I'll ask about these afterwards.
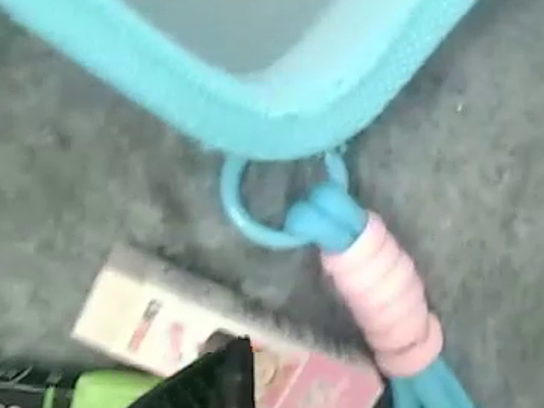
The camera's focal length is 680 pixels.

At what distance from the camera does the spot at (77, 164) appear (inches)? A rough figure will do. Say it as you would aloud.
five inches
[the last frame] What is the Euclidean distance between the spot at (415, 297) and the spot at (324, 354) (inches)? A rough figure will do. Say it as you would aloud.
one inch
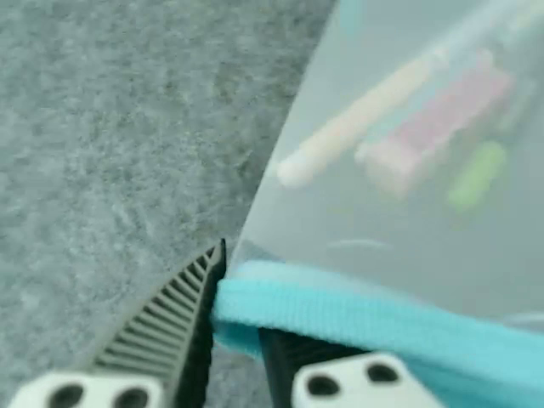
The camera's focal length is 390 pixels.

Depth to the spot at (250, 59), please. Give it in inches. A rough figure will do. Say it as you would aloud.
seven inches
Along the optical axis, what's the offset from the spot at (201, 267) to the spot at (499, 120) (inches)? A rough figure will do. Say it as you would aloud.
two inches
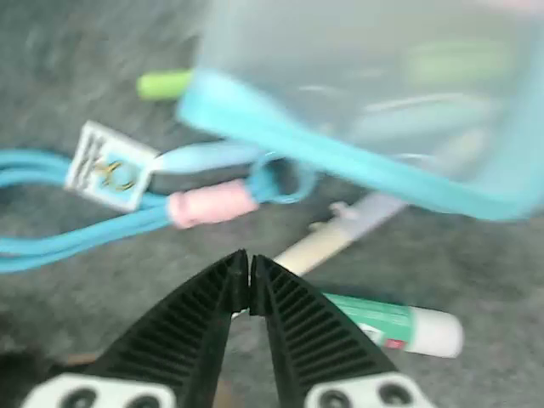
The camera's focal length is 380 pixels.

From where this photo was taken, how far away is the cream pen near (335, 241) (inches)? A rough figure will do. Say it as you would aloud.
seven inches
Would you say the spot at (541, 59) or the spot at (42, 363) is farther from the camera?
the spot at (42, 363)
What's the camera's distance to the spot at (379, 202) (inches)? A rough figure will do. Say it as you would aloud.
seven inches
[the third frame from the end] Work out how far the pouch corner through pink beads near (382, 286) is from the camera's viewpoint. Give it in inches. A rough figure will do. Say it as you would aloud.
six inches
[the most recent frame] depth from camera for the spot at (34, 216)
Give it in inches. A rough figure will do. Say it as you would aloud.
seven inches
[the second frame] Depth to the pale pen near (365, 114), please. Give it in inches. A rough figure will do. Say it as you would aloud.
six inches
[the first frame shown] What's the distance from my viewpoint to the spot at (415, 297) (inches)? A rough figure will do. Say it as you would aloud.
six inches
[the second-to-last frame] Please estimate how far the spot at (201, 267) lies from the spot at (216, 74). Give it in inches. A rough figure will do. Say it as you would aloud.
four inches
